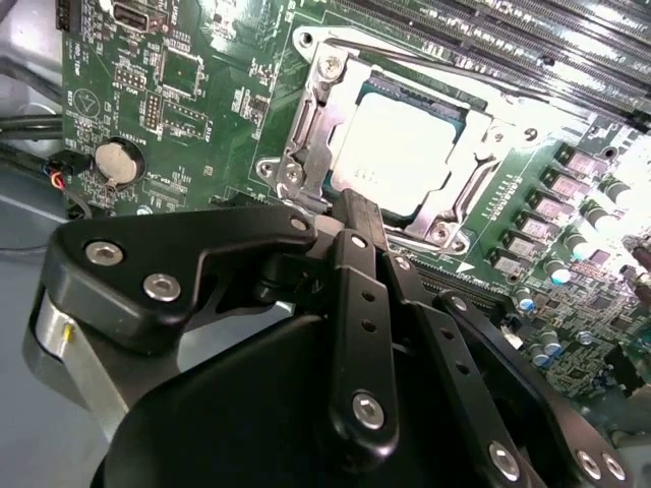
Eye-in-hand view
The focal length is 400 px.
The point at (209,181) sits 19.0 cm from the camera.
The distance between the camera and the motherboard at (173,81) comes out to 16.9 cm.
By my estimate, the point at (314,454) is 6.3 cm from the camera.
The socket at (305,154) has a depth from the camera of 17.1 cm.
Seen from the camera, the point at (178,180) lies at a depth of 19.2 cm.
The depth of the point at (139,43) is 16.3 cm.
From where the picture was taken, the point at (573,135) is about 15.7 cm away.
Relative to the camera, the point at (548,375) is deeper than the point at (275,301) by 10.6 cm.
